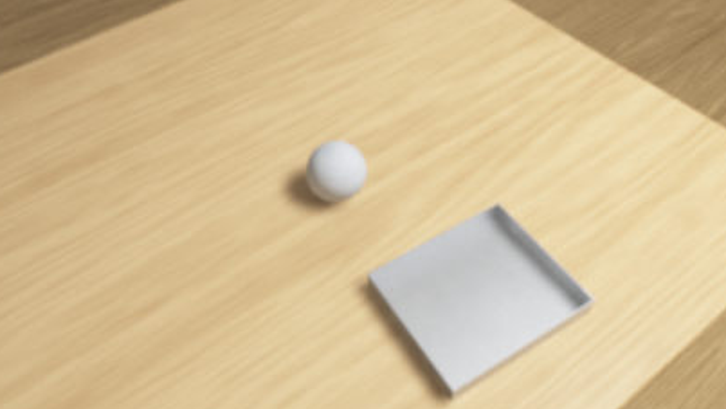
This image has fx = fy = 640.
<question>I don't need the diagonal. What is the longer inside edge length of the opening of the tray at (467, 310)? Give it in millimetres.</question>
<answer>161</answer>
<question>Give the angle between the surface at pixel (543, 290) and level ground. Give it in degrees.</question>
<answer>0</answer>
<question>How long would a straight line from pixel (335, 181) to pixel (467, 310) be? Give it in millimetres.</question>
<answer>184</answer>
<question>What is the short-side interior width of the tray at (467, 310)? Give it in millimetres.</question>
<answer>133</answer>
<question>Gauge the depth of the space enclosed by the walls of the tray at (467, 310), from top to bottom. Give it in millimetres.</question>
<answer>22</answer>
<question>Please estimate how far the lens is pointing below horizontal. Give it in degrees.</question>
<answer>52</answer>
